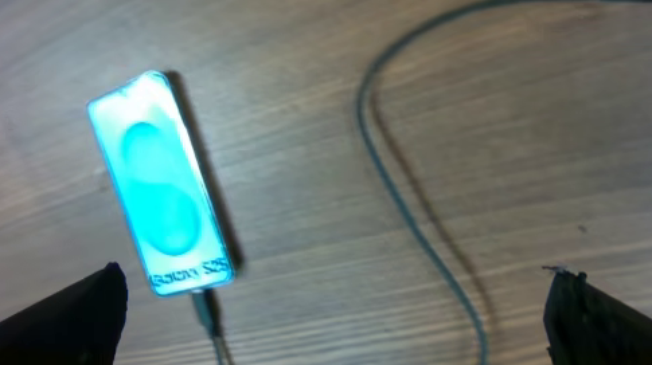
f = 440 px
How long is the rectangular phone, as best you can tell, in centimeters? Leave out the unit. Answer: 14.5
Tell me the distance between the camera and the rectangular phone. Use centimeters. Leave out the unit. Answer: 29.2
